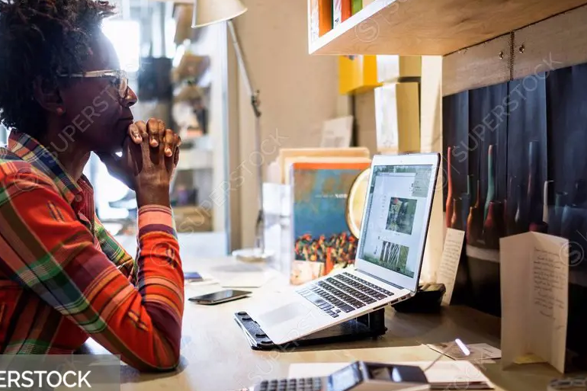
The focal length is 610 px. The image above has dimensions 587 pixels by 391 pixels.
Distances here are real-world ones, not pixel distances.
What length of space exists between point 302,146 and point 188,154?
29.8 inches

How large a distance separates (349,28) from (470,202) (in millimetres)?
520

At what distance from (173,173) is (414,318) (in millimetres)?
623

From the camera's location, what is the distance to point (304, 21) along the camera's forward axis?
2.77 m

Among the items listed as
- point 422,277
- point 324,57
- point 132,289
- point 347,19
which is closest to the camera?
point 132,289

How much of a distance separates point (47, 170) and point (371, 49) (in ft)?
2.75

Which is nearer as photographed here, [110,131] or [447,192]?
[110,131]

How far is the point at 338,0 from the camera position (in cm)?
148

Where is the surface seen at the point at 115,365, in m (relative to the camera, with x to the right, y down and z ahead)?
(-0.31, 0.30, 1.06)

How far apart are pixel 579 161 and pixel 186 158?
93.0 inches

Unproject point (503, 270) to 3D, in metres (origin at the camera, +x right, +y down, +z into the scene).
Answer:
(0.35, 0.12, 1.01)

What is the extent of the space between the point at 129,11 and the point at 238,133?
1.76m

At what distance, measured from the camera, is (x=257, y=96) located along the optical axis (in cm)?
244

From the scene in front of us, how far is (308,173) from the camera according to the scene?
6.16 ft

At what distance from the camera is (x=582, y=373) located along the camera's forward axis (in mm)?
960

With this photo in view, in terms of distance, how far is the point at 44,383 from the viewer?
0.98 meters

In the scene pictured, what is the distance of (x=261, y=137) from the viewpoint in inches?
108

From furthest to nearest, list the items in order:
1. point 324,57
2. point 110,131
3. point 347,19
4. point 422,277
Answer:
1. point 324,57
2. point 422,277
3. point 347,19
4. point 110,131

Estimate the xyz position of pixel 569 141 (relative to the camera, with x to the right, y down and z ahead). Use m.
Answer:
(0.52, -0.10, 1.17)

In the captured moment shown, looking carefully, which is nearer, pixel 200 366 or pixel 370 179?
pixel 200 366

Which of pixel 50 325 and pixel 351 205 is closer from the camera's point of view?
pixel 50 325

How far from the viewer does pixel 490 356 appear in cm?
107

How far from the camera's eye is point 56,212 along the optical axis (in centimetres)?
97
